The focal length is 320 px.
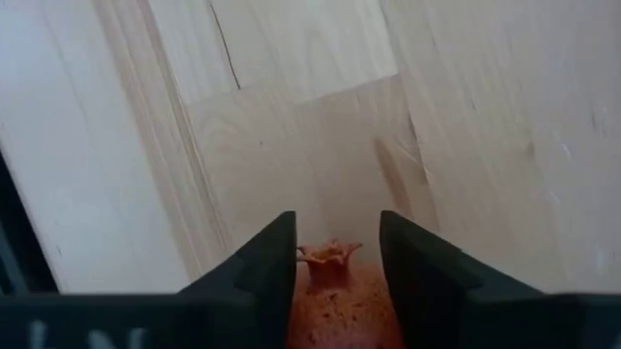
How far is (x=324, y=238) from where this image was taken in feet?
0.47

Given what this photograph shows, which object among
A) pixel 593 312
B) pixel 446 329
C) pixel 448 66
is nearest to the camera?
pixel 593 312

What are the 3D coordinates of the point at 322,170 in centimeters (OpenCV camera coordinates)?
(0.5, -0.2, 14.0)

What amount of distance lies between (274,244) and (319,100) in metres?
0.08

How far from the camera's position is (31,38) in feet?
0.46

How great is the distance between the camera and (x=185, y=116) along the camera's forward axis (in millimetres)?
141

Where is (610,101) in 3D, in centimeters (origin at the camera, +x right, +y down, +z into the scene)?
(12.2, -3.0, 12.9)

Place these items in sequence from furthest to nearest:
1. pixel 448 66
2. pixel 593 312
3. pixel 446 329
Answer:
1. pixel 448 66
2. pixel 446 329
3. pixel 593 312

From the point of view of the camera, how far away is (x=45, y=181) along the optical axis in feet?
0.49

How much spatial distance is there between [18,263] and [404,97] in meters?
0.20

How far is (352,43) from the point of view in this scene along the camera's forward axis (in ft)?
0.43

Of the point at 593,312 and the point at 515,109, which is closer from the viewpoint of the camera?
the point at 593,312

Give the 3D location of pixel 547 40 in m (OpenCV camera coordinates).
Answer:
(0.096, -0.054, 0.128)

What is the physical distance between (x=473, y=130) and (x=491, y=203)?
0.109 feet

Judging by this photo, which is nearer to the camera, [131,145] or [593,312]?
[593,312]

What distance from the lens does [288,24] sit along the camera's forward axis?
13.3cm

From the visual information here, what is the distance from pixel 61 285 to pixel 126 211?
2.13 inches

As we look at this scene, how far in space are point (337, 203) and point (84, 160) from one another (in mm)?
119

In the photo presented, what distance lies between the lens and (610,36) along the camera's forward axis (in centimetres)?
12.6

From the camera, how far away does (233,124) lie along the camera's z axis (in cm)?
14.0

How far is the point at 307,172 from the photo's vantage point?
14.1 cm

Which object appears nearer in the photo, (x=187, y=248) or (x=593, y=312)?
(x=593, y=312)

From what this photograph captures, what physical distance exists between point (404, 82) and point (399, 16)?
27 millimetres
